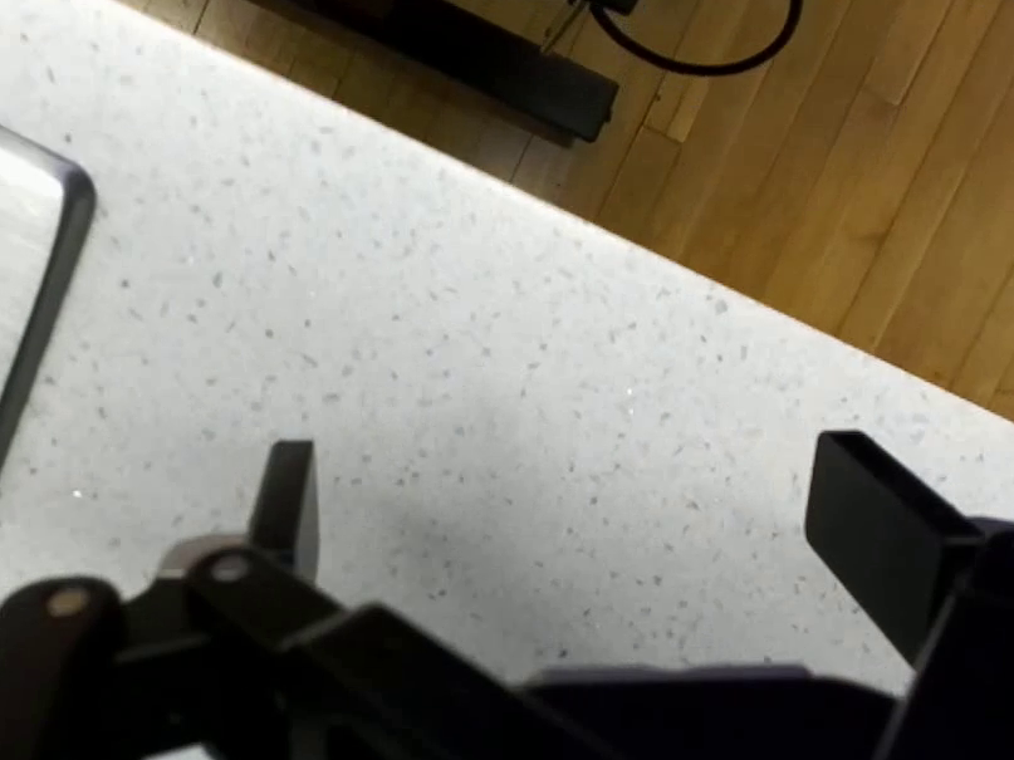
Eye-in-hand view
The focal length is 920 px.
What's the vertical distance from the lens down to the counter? 250 mm
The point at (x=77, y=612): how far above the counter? 148 mm
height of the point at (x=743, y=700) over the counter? 170 mm
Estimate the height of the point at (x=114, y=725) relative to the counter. 149 mm
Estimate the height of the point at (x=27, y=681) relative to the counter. 160 mm
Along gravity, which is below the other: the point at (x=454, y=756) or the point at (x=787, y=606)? the point at (x=787, y=606)
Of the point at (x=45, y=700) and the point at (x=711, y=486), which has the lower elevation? the point at (x=711, y=486)
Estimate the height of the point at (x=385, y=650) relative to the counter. 166 mm
